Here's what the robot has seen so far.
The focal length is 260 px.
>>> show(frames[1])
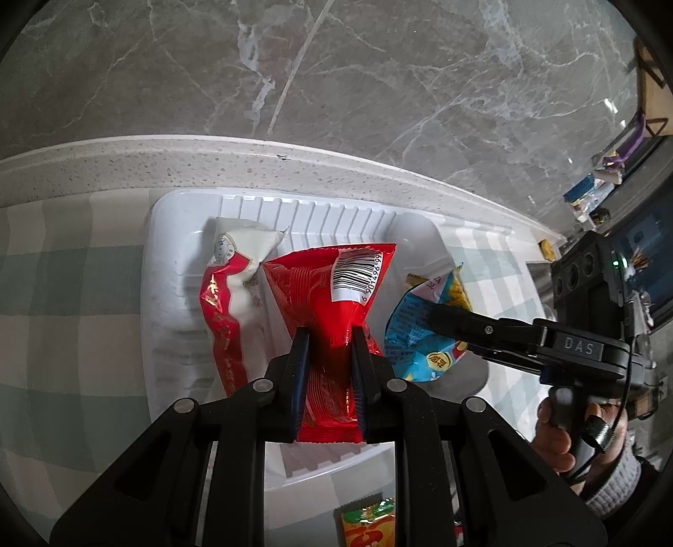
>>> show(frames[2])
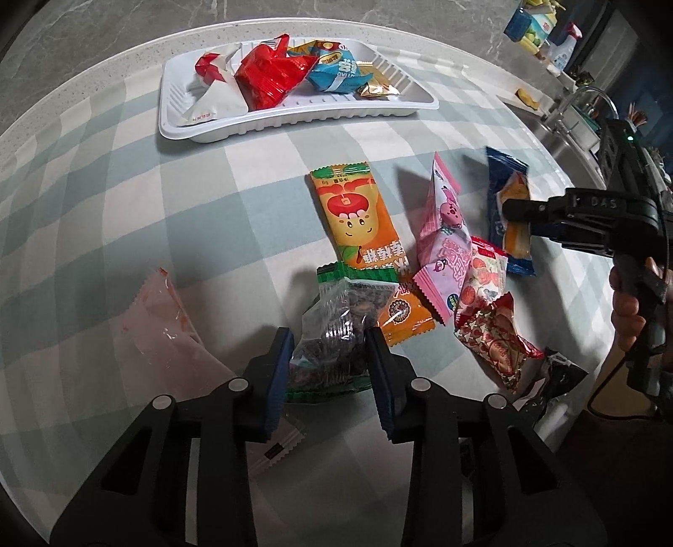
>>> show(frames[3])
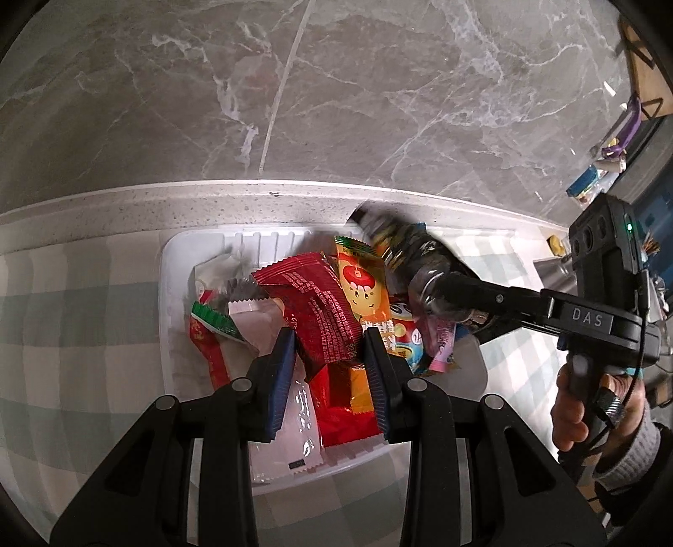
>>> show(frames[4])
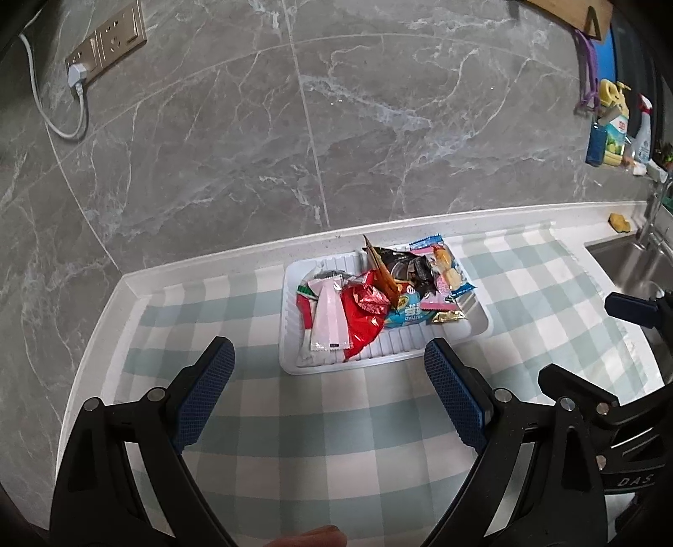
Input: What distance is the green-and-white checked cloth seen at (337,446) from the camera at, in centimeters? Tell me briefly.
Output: About 23.9 centimetres.
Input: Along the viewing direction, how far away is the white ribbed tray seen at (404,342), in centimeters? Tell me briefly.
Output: Somewhere near 32.3 centimetres.
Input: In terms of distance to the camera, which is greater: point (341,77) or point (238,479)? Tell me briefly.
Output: Point (341,77) is more distant.
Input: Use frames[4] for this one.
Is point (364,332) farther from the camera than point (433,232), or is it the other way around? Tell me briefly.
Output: I'd go with point (433,232).
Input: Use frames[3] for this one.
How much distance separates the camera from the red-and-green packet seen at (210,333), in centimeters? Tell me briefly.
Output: Roughly 15.4 centimetres from the viewpoint.
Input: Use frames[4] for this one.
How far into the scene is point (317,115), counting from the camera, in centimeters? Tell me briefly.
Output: Roughly 30.0 centimetres from the viewpoint.
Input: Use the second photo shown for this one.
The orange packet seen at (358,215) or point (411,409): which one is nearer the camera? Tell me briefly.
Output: Point (411,409) is the nearer one.
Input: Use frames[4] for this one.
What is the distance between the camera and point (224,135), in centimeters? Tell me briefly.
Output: Around 30.4 centimetres.
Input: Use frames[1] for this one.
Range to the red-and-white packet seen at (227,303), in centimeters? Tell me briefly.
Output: 13.4 centimetres or so.
